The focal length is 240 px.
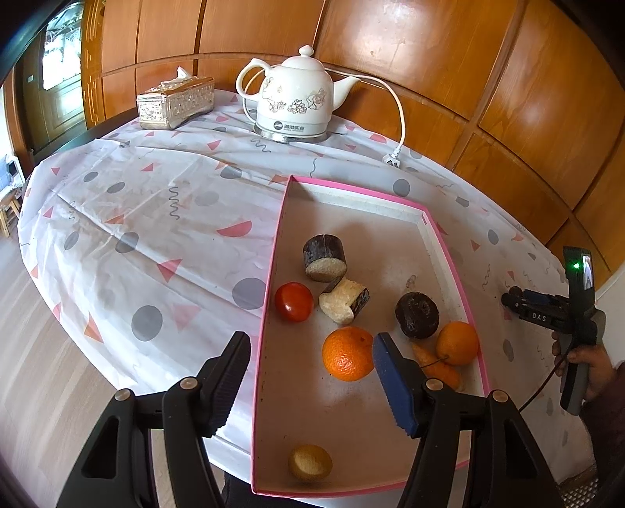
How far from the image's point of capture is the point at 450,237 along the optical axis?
323 mm

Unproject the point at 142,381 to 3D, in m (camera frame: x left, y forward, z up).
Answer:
(0.137, 0.146, -0.089)

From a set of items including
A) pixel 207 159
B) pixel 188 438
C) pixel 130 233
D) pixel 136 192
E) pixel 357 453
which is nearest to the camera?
pixel 188 438

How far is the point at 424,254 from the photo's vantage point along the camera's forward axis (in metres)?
0.268

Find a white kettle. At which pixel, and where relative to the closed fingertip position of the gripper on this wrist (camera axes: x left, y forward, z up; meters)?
(293, 98), offset (0.029, 0.199, 0.331)

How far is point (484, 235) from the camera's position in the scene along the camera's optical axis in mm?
362

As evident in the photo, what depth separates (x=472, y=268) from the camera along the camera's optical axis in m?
0.293

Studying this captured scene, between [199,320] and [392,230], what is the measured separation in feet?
0.773

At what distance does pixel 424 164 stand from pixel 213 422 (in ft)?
1.798

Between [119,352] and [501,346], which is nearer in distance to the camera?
[119,352]

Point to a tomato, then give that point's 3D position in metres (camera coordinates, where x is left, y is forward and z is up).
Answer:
[293, 302], at (0.012, 0.171, -0.021)

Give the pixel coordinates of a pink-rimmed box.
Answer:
(277, 251)

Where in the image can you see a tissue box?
(176, 104)

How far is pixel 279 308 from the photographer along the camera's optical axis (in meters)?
0.173

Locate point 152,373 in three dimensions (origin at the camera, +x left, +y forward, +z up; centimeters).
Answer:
(12.0, 14.3, -7.7)

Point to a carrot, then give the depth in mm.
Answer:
[437,365], 168 mm

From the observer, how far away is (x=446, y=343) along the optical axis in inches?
6.69

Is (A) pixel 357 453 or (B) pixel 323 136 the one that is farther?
(B) pixel 323 136

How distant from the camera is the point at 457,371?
17.6 centimetres

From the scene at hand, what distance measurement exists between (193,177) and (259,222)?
13.2cm

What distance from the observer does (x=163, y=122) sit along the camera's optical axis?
36.2 centimetres

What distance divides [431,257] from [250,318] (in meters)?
0.217
